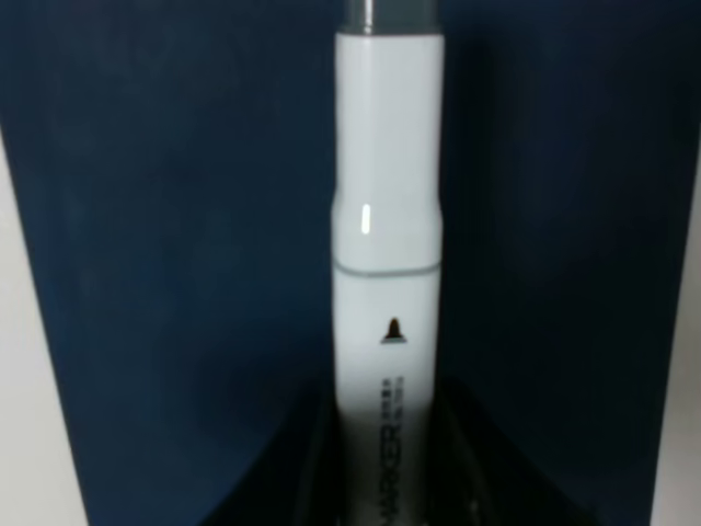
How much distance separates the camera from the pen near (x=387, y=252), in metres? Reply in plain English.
The estimated depth of the pen near (x=387, y=252) from the camera is 0.092 metres.
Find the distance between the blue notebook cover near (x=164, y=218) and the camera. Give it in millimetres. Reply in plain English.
The depth of the blue notebook cover near (x=164, y=218) is 157 millimetres.
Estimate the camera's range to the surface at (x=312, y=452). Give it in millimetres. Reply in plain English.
From the lens, the surface at (x=312, y=452) is about 95 millimetres away.
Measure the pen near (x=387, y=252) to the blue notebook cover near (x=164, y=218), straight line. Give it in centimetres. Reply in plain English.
The pen near (x=387, y=252) and the blue notebook cover near (x=164, y=218) are 8.2 centimetres apart.
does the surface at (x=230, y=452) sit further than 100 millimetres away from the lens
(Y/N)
Y
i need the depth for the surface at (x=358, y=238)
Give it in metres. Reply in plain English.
The surface at (x=358, y=238) appears at a camera distance of 0.092 metres.
